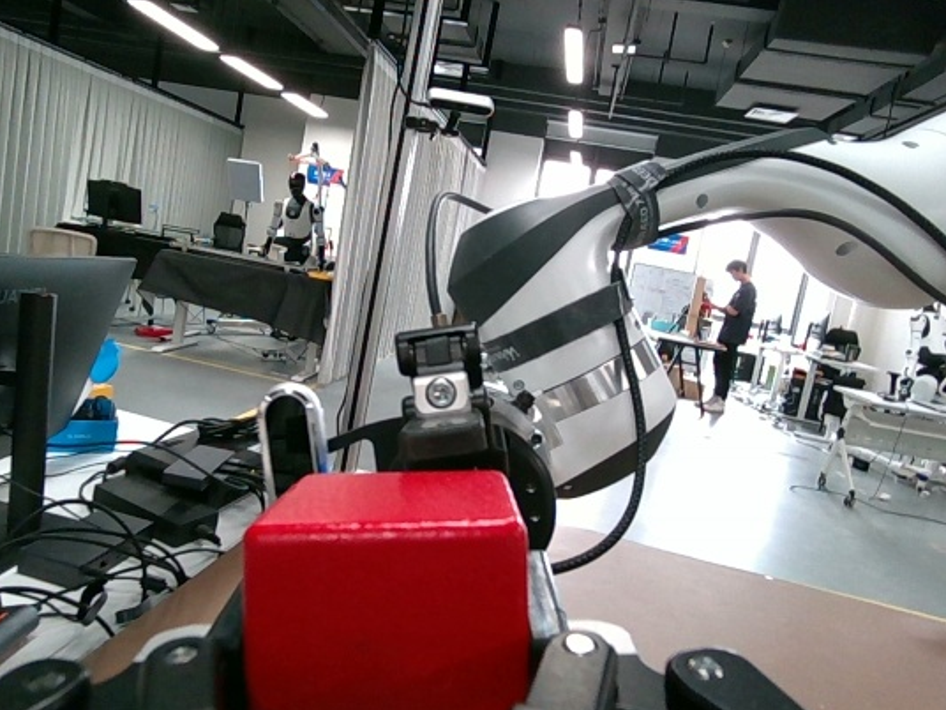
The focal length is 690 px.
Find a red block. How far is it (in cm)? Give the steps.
Pixel: (387, 620)
Edge pixels: (246, 608), (526, 608)
Size in the image = 526 - 246 = 280 px
True size ≈ 4.8 cm
Distance = focal length * true size / size in the image = 690 * 4.8 / 280 = 11.8 cm
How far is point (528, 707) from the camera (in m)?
0.09
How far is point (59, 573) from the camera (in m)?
0.82
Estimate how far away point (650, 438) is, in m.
0.44
